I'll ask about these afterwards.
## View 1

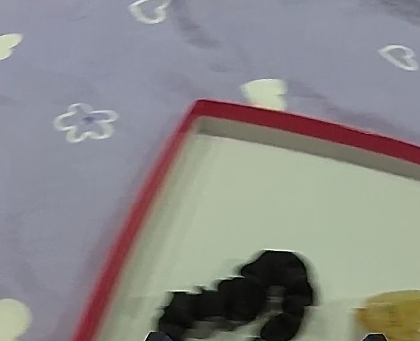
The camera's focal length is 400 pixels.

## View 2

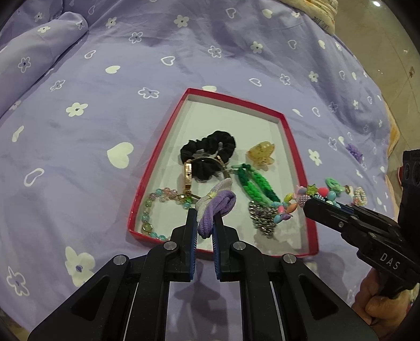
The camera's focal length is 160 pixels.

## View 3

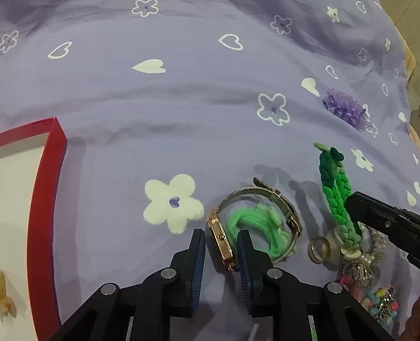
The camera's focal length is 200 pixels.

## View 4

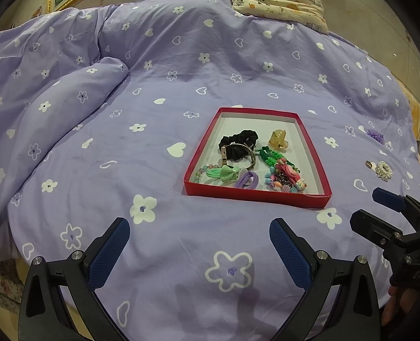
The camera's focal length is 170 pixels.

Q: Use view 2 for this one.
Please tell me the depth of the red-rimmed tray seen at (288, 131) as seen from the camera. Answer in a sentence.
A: Looking through the camera, the red-rimmed tray seen at (288, 131) is about 28.7cm away.
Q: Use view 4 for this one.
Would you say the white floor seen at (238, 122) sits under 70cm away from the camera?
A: Yep
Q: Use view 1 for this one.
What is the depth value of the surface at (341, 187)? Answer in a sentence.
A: In camera coordinates, the surface at (341, 187) has a depth of 25.9cm.
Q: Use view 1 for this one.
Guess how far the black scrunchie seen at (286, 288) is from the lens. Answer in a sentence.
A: Measured from the camera, the black scrunchie seen at (286, 288) is 18.2cm away.
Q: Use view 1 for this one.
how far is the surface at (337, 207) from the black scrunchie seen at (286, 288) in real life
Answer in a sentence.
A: The segment joining the black scrunchie seen at (286, 288) and the surface at (337, 207) has a length of 8.6cm.
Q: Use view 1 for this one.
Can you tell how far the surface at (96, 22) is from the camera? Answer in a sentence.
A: The surface at (96, 22) lies at roughly 34.8cm from the camera.
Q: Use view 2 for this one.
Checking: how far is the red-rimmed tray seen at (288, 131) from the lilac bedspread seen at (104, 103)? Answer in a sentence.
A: The distance from the red-rimmed tray seen at (288, 131) to the lilac bedspread seen at (104, 103) is 34.5cm.
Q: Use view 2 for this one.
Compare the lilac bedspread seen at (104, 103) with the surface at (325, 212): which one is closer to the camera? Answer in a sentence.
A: Of the lilac bedspread seen at (104, 103) and the surface at (325, 212), the camera is closer to the surface at (325, 212).
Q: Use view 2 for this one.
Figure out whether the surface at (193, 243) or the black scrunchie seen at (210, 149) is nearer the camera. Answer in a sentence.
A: Of the black scrunchie seen at (210, 149) and the surface at (193, 243), nearest the camera position is the surface at (193, 243).
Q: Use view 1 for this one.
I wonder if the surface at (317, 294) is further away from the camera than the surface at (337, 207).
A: Nope
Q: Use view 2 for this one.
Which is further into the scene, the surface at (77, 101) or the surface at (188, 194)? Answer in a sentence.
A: Between the surface at (77, 101) and the surface at (188, 194), the more distant from the lens is the surface at (77, 101).
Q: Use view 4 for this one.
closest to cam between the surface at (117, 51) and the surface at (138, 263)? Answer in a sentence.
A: In the depth comparison of the surface at (117, 51) and the surface at (138, 263), the closer one is the surface at (138, 263).
